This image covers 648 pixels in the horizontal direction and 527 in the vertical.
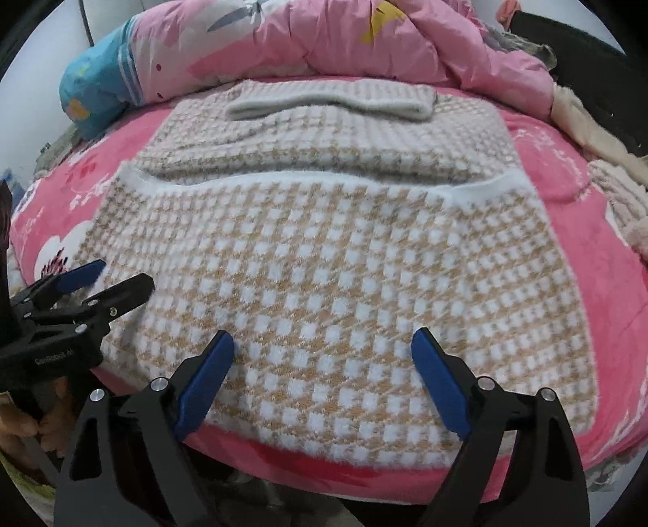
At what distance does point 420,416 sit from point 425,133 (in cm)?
20.1

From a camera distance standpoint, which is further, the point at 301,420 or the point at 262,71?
the point at 262,71

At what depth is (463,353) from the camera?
0.110 m

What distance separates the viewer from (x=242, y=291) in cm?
12.1

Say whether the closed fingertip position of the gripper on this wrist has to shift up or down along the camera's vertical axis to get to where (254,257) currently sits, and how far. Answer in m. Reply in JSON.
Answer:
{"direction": "up", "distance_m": 0.042}

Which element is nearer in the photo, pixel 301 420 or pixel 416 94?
pixel 301 420

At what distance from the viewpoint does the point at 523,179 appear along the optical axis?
0.145 metres

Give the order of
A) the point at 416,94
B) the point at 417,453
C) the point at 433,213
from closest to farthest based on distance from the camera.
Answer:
the point at 417,453
the point at 433,213
the point at 416,94

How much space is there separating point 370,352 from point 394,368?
0.046ft

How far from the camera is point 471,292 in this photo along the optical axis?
0.126 m

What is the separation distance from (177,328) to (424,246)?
14.5 centimetres

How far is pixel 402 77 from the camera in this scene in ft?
1.127

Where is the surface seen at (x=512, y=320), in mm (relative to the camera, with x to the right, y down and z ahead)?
(112, 30, 112)

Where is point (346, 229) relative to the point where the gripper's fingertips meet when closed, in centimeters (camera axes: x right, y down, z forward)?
(1.3, -5.9, 1.0)

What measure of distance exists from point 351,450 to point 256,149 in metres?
0.195

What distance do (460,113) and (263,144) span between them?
21.3 cm

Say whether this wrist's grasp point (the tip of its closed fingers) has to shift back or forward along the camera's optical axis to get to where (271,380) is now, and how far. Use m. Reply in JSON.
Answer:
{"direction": "back", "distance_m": 0.024}

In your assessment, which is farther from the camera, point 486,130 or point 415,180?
point 486,130

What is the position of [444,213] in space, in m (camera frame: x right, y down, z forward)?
(0.079, -0.035, 0.144)

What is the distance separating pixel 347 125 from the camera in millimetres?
176

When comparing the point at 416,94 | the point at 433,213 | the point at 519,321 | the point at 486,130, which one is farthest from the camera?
the point at 416,94

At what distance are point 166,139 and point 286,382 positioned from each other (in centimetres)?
28.0

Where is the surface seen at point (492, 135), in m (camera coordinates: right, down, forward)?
(0.169, -0.131, 0.176)

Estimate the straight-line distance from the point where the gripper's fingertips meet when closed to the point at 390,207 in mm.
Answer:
86

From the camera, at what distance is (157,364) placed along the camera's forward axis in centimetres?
10.9

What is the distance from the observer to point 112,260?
0.512ft

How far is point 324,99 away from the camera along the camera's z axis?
0.203 meters
